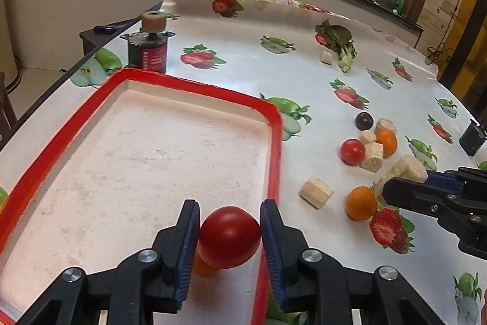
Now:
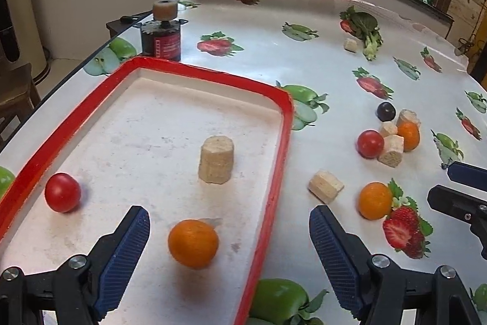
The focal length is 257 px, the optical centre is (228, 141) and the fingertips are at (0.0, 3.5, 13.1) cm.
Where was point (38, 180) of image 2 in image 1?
[33, 195]
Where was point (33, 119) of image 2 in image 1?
[21, 132]
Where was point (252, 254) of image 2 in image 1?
[258, 259]
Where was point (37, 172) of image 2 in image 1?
[32, 187]
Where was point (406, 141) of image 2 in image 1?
[385, 148]
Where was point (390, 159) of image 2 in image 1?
[371, 165]
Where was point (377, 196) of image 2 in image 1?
[364, 199]
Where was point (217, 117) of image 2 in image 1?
[207, 130]
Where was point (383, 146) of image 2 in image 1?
[365, 153]
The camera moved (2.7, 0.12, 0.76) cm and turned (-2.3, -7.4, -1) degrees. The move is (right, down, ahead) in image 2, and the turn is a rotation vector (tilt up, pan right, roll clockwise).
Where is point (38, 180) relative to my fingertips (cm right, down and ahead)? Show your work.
Match in image 1: (33, 195)
Lens distortion: noticeable, but triangulation still works here
With the camera's turn undone = (33, 195) rotated by (2.3, 7.4, 1) degrees = (81, 178)
Shift in x = 81 - 38 = 43 px
Pixels from centre = 81 - 228 = -147 px
Depth = (focal length · move right - pixels from centre · move ahead) / shift = (257 · 2.7 - (-147) · 0.76) / 43 = (693.9 - (-111.72)) / 43 = 805.62 / 43 = 18.7 cm
Right of the camera ≈ -17.4 cm
Down from the camera ≈ 3.6 cm
Offset = (right, down, depth) - fingertips = (-17.4, 3.6, 18.7) - (0.0, 3.5, 13.1) = (-17.4, 0.1, 5.6) cm
Is that point where the fingertips would close? no
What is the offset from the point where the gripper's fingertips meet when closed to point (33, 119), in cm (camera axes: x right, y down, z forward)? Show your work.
Match in image 1: (21, 132)
Lens distortion: noticeable, but triangulation still works here
With the camera's turn undone = (21, 132) rotated by (2.3, 7.4, 1) degrees = (71, 120)
Shift in x = 71 - 33 = 38 px
Pixels from centre = 71 - 228 = -157 px
Depth = (focal length · move right - pixels from centre · move ahead) / shift = (257 · 2.7 - (-157) · 0.76) / 38 = (693.9 - (-119.32)) / 38 = 813.22 / 38 = 21.4 cm
Right of the camera ≈ -20.6 cm
Down from the camera ≈ -2.3 cm
Offset = (right, down, depth) - fingertips = (-20.6, -2.3, 21.4) - (0.0, 3.5, 13.1) = (-20.6, -5.8, 8.3) cm
Is that point where the fingertips would close? no
